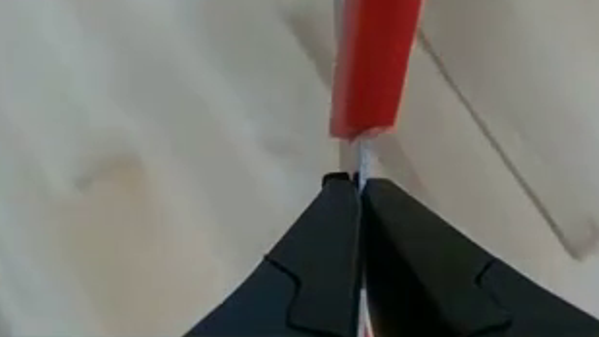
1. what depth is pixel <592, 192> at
About 25.9 centimetres
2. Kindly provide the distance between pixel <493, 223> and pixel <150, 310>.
About 15.1 centimetres
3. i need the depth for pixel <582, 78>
About 26.1 centimetres
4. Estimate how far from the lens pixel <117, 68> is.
About 28.9 centimetres
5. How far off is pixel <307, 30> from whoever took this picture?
About 27.8 centimetres
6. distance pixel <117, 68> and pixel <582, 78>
About 20.5 centimetres
